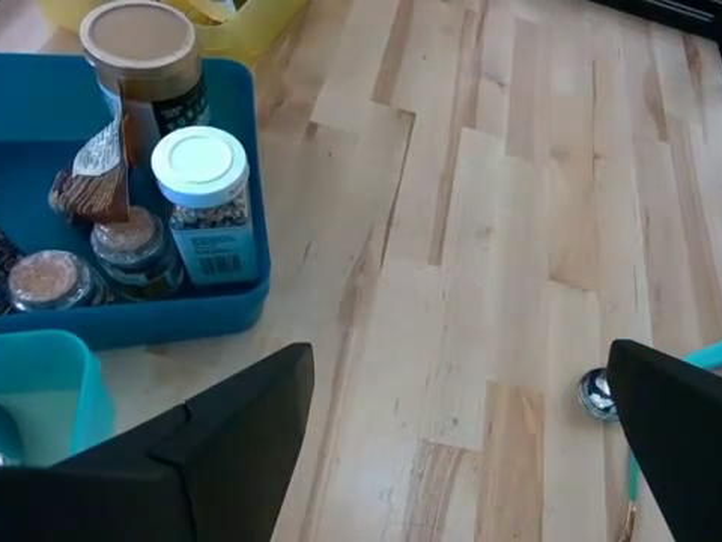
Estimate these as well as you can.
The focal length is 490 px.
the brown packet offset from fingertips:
Left by 19.3 cm / up by 1.0 cm / forward by 17.3 cm
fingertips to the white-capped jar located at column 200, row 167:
Left by 11.9 cm / up by 2.3 cm / forward by 14.8 cm
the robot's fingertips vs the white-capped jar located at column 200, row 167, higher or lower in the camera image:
Lower
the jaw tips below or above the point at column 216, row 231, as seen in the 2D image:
Below
